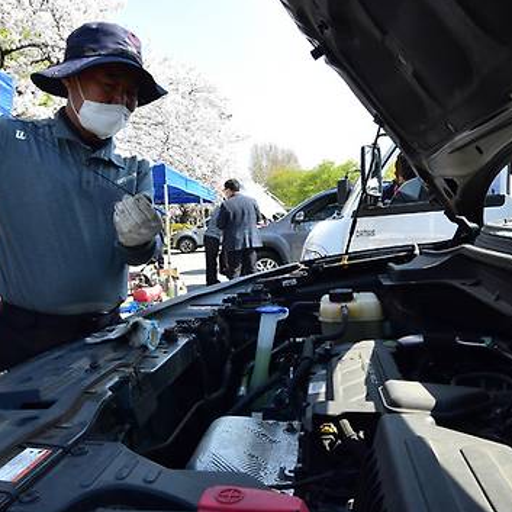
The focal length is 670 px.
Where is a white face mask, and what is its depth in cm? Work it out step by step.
Position in the image: (100, 116)
Opposite edges: (68, 102), (124, 126)
Apparent size = √((124 - 68)² + (126 - 102)²) = 61 px
Actual size ≈ 16.9 cm
Distance = focal length · actual size / apparent size = 670 · 16.9 / 61 = 185.6 cm
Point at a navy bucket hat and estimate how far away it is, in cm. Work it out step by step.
Position in the image: (97, 54)
Opposite edges: (32, 74), (141, 60)
Apparent size = √((141 - 32)² + (74 - 60)²) = 110 px
Actual size ≈ 29.7 cm
Distance = focal length · actual size / apparent size = 670 · 29.7 / 110 = 180.9 cm
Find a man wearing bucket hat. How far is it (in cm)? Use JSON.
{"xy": [36, 183], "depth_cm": 178.2}
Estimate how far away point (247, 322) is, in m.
2.09
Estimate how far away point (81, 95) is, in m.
1.85
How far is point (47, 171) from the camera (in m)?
1.79
